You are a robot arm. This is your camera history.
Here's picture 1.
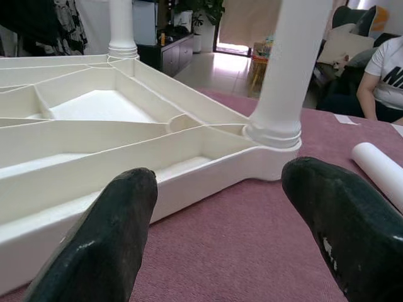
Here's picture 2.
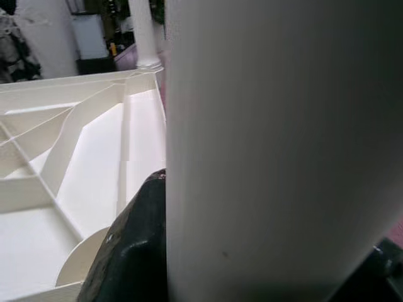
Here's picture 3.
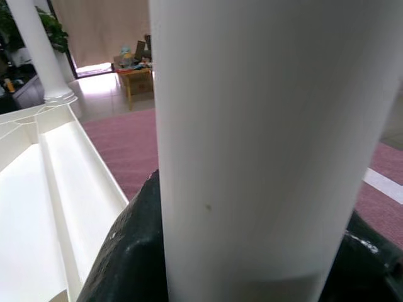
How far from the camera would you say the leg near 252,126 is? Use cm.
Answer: 5cm
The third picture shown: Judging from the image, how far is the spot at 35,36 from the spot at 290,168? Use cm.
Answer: 57cm
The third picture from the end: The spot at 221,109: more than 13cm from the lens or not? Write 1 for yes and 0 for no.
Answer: 1
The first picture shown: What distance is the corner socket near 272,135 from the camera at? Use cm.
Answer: 24cm
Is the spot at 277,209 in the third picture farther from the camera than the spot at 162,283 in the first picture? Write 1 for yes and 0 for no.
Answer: 0
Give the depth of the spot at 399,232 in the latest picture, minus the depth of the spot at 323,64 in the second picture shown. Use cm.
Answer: 20cm
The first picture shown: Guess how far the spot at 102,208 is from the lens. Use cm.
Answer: 7cm
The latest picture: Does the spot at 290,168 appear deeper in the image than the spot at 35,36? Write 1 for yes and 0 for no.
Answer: 0
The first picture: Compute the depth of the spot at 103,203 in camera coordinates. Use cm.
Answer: 7cm
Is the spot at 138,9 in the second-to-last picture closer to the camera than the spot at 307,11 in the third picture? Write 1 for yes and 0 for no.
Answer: 0
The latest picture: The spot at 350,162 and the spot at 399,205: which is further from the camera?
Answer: The spot at 399,205
